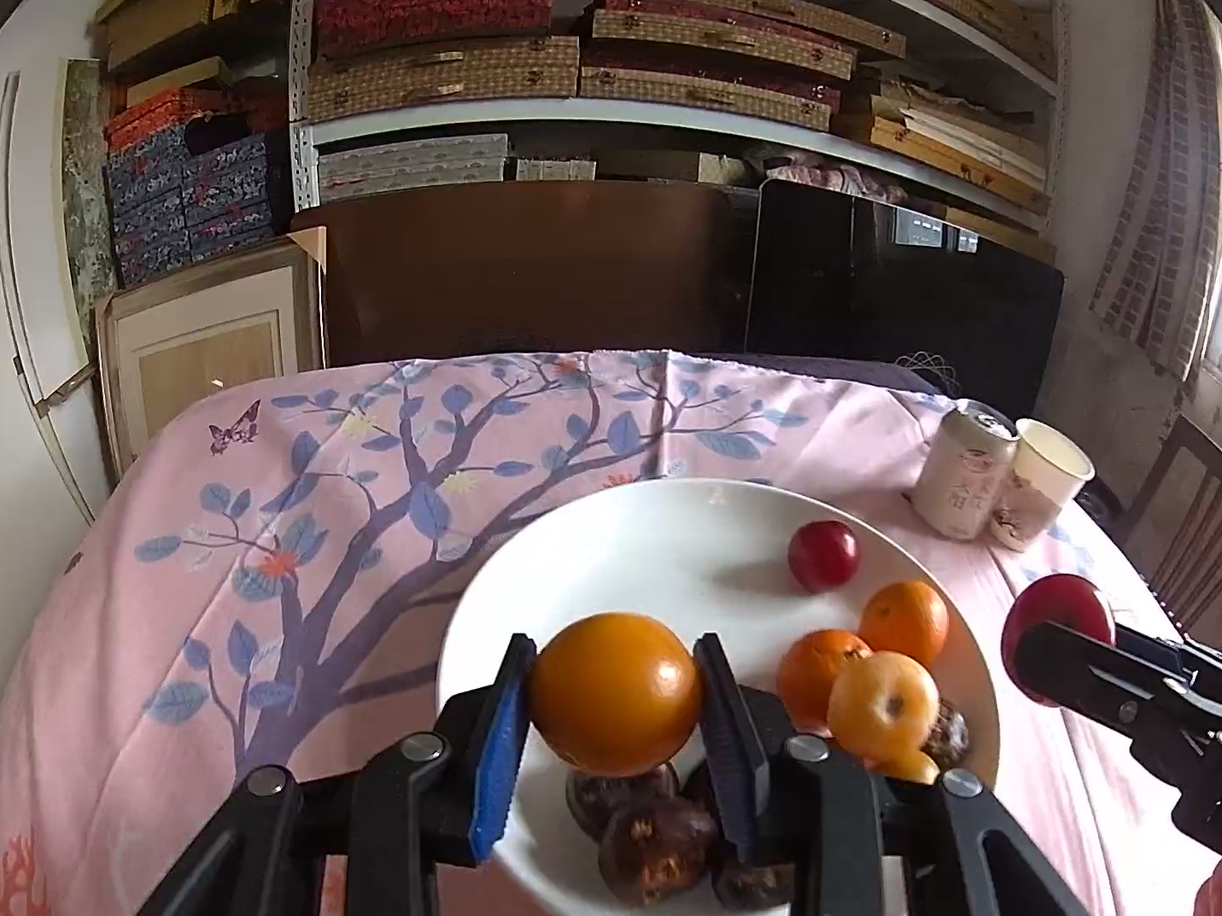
Is the oval orange fruit at [612, 684] small enough across to fit a 6 cm opening?
[A] Yes
[B] No
Answer: A
Between the paper cup at [1049, 472] and the cloth at [257, 599], what's the distance?
[A] 24.8 cm
[B] 51.8 cm
Answer: B
The oval orange fruit at [612, 684] and the drink can: which is further from the camera?
[A] the oval orange fruit
[B] the drink can
Answer: B
What is the distance between the camera and the paper cup?
[A] 27.3 cm
[B] 54.8 cm
[C] 110.2 cm
[D] 13.6 cm
Answer: A
